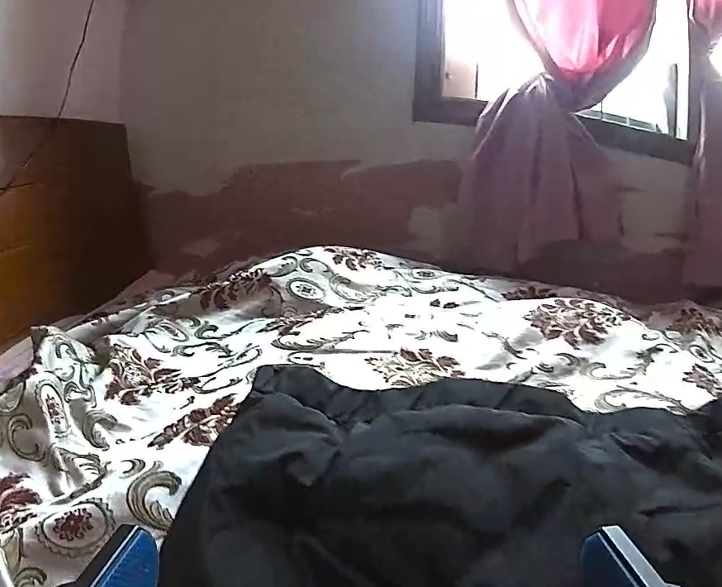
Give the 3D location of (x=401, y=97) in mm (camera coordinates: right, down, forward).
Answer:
(114, -581, 1419)

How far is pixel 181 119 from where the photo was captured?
4.881ft

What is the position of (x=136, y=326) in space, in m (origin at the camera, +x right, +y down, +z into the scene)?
(-0.465, 0.056, 0.982)

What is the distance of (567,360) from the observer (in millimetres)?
721

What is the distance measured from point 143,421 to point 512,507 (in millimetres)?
540

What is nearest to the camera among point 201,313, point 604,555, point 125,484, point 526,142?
point 604,555

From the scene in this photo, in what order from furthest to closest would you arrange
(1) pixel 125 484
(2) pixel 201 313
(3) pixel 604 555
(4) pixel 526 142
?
1. (4) pixel 526 142
2. (2) pixel 201 313
3. (1) pixel 125 484
4. (3) pixel 604 555

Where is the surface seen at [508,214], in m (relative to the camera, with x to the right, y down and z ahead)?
(0.403, -0.227, 1.354)

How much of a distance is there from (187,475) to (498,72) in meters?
1.403

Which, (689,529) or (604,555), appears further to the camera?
(689,529)

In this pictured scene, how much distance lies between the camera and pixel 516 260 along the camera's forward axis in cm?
136.8

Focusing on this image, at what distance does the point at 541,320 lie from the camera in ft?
2.714

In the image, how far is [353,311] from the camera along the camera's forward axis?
86.1 cm

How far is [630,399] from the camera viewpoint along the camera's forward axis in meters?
0.596

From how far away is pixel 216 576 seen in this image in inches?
9.65

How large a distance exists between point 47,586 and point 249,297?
0.776 m

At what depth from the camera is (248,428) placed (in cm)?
33.9

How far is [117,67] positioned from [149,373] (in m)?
1.035

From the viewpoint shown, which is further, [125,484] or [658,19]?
[658,19]

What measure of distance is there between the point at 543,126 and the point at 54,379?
4.245 feet

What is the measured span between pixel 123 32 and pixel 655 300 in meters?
1.811

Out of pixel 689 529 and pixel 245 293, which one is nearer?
pixel 689 529

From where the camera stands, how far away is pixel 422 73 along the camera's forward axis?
1.390 meters
